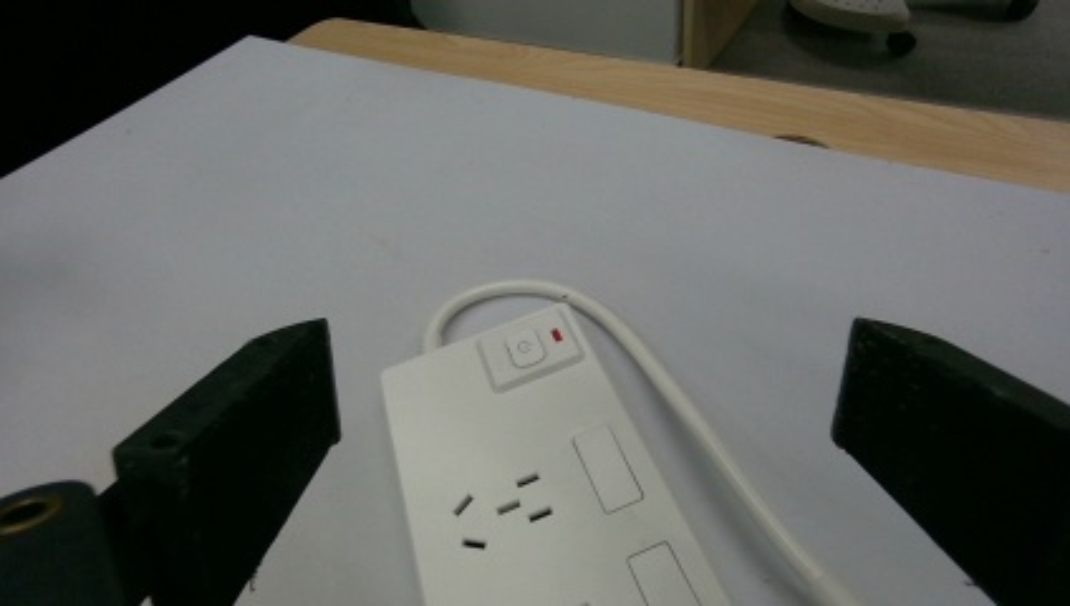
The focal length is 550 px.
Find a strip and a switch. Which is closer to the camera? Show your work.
Strip: pixel (556, 493), depth ≈ 18.2 cm
Switch: pixel (523, 349), depth ≈ 22.1 cm
Depths: 18.2 < 22.1
Answer: strip
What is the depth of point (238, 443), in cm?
6.8
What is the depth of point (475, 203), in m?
0.330
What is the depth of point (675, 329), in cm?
24.7
